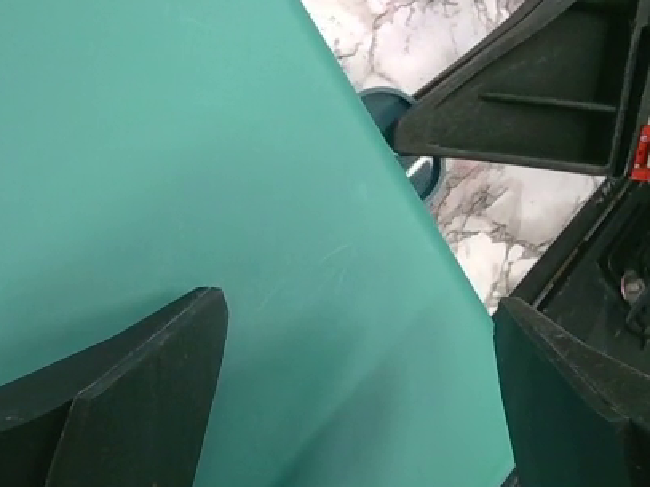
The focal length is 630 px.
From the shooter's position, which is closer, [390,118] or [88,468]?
[88,468]

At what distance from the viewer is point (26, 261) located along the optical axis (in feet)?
0.450

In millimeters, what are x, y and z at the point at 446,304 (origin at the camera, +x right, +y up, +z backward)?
(38, -19, -192)

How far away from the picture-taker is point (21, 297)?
13.6cm

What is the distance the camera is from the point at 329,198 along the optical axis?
0.177 metres

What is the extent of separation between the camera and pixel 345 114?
18.4 centimetres

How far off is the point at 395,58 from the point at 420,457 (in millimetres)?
284

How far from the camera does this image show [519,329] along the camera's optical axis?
0.383 ft

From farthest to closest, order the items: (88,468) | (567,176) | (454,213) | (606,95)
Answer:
(567,176), (454,213), (606,95), (88,468)

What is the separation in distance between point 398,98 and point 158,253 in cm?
11.5

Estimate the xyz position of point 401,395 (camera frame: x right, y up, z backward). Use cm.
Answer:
(2.2, -4.3, -17.9)

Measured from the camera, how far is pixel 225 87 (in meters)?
0.166

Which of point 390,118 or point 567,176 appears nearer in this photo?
point 390,118

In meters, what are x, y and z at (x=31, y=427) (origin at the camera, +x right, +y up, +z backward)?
(-0.033, -0.021, -0.074)

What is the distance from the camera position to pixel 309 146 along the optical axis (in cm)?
17.6

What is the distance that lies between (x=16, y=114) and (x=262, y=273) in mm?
66

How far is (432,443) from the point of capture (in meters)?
0.182

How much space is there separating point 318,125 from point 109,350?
3.70 inches

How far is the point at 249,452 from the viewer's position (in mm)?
154

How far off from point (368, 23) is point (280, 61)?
9.29 inches

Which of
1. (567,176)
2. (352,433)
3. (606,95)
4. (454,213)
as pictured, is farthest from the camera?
(567,176)

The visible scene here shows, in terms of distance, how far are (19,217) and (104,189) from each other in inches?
0.73

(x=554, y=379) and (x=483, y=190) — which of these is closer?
(x=554, y=379)
